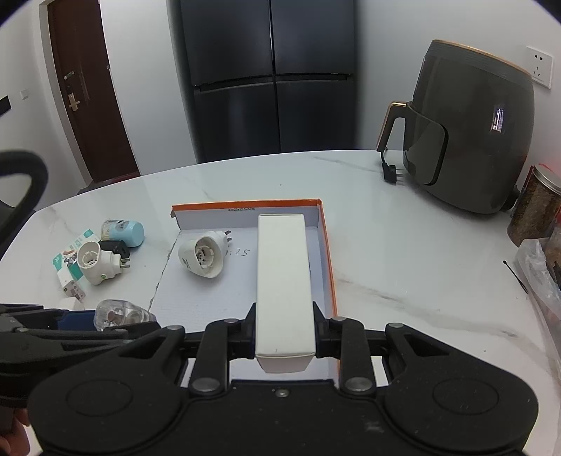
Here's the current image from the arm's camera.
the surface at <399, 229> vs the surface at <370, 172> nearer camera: surface at <399, 229>
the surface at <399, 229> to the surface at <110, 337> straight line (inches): 15.7
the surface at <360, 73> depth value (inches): 43.9
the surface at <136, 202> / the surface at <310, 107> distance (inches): 41.0
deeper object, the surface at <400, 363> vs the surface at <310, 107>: surface at <310, 107>
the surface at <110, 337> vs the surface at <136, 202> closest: surface at <110, 337>
